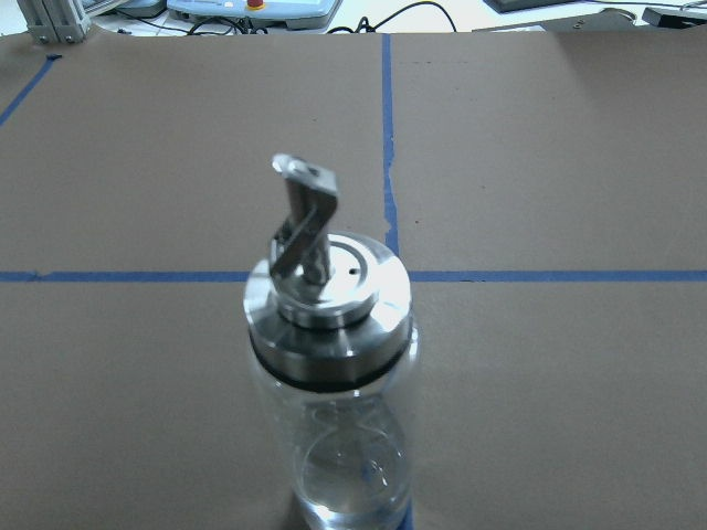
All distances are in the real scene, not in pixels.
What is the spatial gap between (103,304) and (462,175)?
308 millimetres

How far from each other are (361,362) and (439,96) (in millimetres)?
452

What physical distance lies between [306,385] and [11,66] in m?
0.653

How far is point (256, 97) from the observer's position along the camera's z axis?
546 mm

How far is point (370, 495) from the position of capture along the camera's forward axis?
213mm

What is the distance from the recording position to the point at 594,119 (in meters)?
0.507

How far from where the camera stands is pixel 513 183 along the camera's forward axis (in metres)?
0.443

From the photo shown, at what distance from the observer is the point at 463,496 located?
272 millimetres

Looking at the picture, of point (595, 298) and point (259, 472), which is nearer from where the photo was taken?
point (259, 472)

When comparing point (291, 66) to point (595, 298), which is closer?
point (595, 298)

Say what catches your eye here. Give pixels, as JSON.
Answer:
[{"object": "clear glass bottle", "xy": [331, 374]}]

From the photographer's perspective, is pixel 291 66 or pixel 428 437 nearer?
pixel 428 437

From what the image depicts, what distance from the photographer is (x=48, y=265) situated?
1.276 ft

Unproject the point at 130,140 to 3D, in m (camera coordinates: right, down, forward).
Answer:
(-0.218, -0.119, 0.497)

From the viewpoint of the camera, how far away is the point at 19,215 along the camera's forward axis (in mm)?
427

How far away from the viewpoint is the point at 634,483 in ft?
0.901

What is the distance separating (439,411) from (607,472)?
95mm

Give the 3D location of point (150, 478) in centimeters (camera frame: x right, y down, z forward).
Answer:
(-11.2, 11.8, 28.0)
